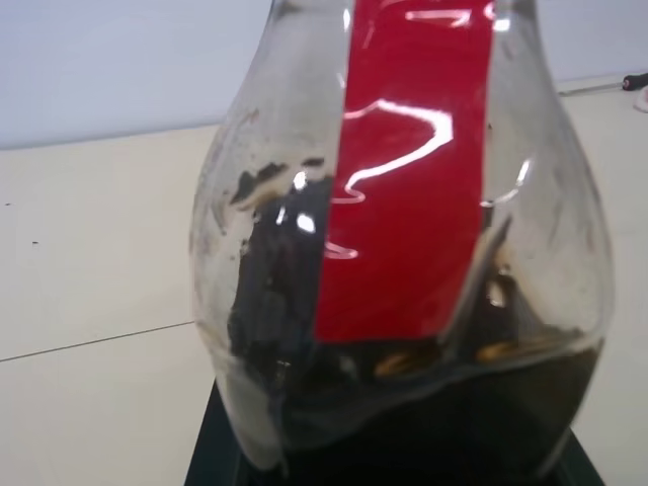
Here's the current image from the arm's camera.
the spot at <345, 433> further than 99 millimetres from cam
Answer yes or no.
no
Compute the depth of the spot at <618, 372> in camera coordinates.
Somewhere near 15.6 centimetres.
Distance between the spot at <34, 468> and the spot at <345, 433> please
It's about 13.9 centimetres.
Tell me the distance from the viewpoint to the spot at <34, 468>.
Close to 13.8 centimetres.
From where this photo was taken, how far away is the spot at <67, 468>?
It's 13.7 centimetres away.
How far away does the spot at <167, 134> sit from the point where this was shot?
50.2 centimetres from the camera.
